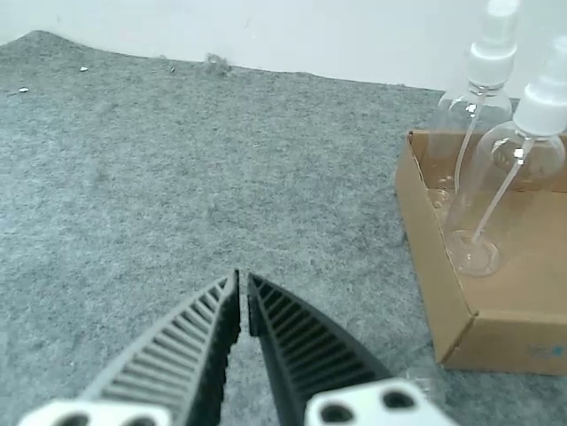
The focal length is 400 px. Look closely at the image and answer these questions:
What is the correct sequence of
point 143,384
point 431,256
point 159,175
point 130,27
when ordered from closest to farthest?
1. point 143,384
2. point 431,256
3. point 159,175
4. point 130,27

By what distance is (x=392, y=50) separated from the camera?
1.633 feet

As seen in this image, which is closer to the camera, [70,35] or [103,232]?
[103,232]

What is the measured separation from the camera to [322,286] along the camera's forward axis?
30.3cm

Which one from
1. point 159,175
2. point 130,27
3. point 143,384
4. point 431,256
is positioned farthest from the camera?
point 130,27

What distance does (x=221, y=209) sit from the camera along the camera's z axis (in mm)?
363

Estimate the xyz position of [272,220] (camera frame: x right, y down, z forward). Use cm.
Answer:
(-0.8, 0.4, 35.4)

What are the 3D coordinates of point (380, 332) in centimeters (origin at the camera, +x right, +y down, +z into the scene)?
(6.8, 7.9, 27.5)

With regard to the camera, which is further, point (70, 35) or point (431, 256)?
point (70, 35)

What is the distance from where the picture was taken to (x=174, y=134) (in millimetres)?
434

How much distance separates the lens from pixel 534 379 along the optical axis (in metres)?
0.243

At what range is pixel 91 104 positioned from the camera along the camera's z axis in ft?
1.545

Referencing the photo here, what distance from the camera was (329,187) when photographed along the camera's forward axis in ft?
1.256

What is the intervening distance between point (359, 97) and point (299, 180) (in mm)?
164

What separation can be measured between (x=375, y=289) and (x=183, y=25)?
0.425 metres

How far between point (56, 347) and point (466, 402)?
10.27 inches

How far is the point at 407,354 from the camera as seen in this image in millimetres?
262

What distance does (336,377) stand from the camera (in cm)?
8.8

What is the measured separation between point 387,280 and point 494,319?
0.107 meters

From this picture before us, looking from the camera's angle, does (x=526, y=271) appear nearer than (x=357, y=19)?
Yes

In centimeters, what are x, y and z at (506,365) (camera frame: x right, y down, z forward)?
(13.2, 8.7, 23.5)

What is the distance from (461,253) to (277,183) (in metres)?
0.173

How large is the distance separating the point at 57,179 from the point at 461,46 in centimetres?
47.1
